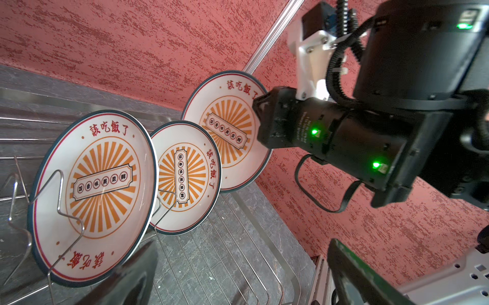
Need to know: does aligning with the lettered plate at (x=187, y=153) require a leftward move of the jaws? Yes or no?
Yes

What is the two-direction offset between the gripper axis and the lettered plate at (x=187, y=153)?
Move 9.3 cm left and 5.0 cm down.

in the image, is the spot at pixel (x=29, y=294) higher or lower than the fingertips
The spot at pixel (x=29, y=294) is lower in the image.

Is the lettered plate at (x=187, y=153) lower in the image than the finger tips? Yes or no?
No.

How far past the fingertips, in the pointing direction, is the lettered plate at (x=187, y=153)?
20.9 cm more.

